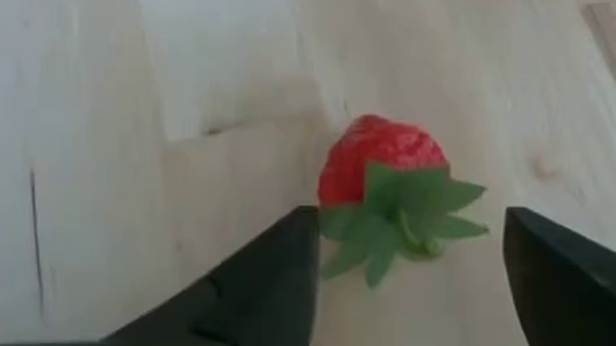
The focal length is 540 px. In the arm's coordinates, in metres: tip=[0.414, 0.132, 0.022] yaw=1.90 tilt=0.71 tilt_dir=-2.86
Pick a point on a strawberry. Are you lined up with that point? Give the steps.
Strawberry: pixel (381, 167)
Spot straight below the gripper: (418, 243)
Offset right in the picture ~ -0.009 m
Offset up in the picture ~ 0.016 m
Picture right, in the arm's axes = (cos(yaw), sin(yaw)) = (cos(1.90), sin(1.90)) = (-0.323, 0.946)
Picture up, in the arm's axes = (-sin(yaw), cos(yaw)) = (-0.946, -0.323)
Move = offset right * picture right + offset up * picture up = -0.009 * (-0.323, 0.946) + 0.016 * (-0.946, -0.323) = (-0.012, -0.014) m
Target = tip + move = (0.414, 0.132) + (-0.012, -0.014) = (0.402, 0.118) m
Distance to move = sqrt((-0.012)**2 + (-0.014)**2) = 0.018 m
Lined up (within 0.02 m)? 0.018 < 0.02, so yes
